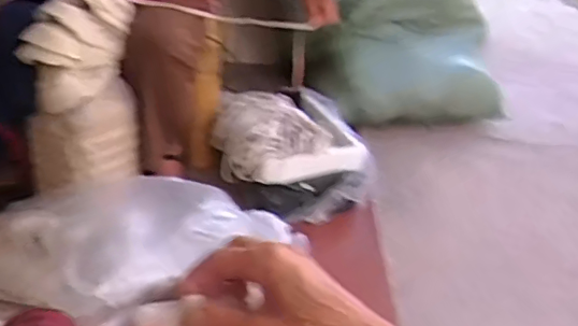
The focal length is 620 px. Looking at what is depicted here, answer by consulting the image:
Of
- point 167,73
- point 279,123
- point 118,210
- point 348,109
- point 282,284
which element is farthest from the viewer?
point 348,109

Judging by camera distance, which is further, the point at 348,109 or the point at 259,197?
the point at 348,109

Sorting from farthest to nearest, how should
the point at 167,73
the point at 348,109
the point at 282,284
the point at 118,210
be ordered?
the point at 348,109 > the point at 167,73 > the point at 118,210 > the point at 282,284

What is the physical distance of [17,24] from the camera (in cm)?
108.9

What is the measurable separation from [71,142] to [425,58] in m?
1.03

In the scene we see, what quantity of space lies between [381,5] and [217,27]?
17.44 inches

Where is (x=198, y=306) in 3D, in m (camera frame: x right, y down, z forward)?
(-0.059, 0.092, 0.400)

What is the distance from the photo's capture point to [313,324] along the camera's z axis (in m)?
0.36

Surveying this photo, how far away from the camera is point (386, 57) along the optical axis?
1.72 metres

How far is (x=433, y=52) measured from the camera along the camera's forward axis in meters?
1.74

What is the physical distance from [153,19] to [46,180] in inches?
15.08

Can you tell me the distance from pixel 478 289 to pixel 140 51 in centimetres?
83.2

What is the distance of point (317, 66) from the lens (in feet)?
5.60

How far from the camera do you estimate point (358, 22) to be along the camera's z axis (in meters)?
1.63

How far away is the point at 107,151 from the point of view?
4.036ft

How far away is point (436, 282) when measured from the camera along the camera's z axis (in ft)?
4.17

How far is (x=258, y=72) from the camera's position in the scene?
1.75 m

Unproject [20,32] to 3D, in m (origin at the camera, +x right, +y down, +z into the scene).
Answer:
(-0.462, -0.225, 1.063)

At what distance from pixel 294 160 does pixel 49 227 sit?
50.7 cm

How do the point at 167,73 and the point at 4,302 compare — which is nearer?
the point at 4,302

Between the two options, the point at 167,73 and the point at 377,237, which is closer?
the point at 167,73

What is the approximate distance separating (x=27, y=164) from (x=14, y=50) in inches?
9.74

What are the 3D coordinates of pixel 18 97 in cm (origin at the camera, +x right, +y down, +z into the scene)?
(-49.5, -12.0, 113.0)
